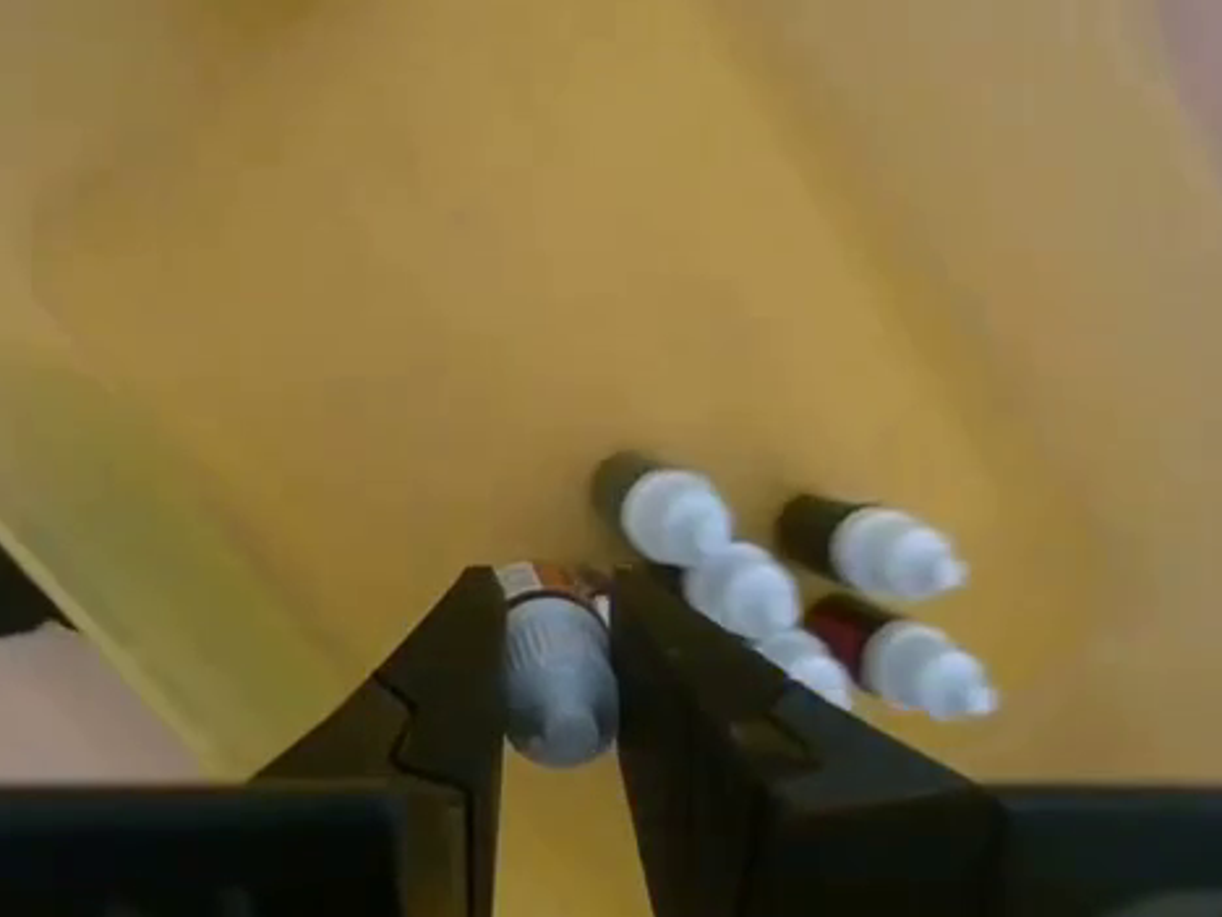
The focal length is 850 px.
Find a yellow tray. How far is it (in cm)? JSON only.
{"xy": [267, 270], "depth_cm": 17.7}
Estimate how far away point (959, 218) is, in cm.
19.7
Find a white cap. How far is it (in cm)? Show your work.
Position in the image: (737, 586)
Endpoints: (704, 560), (792, 626)
Apparent span = sqrt((792 - 704)^2 + (626 - 560)^2) = 110 px
Real span: about 2.0 cm
Distance = focal length * real span / apparent span = 850 * 2.0 / 110 = 15.5 cm
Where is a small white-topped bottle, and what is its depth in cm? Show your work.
Position in the image: (865, 544)
Endpoints: (776, 526), (964, 570)
Apparent span = sqrt((964 - 776)^2 + (570 - 526)^2) = 193 px
Real span: about 4.1 cm
Distance = focal length * real span / apparent span = 850 * 4.1 / 193 = 18.1 cm
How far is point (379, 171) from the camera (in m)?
0.18
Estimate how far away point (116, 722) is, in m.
0.18
